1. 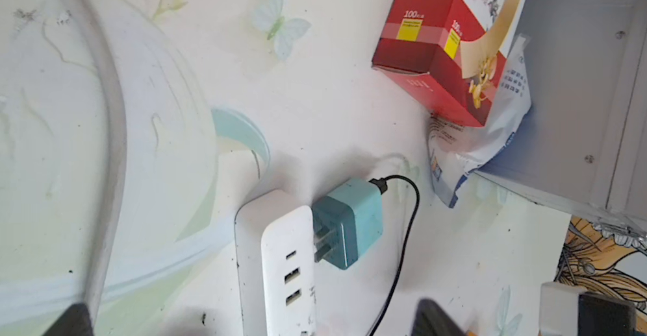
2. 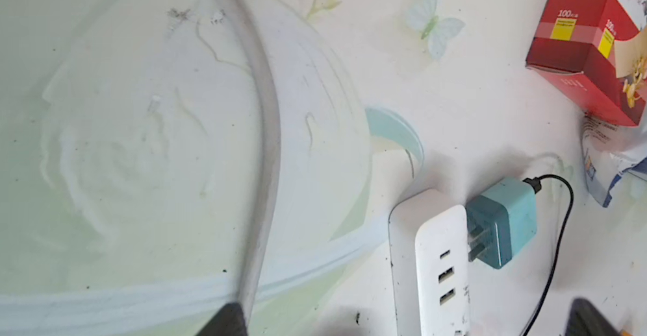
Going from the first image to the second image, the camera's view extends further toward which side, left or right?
left
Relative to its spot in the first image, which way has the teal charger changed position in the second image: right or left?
right
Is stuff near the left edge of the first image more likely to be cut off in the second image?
no
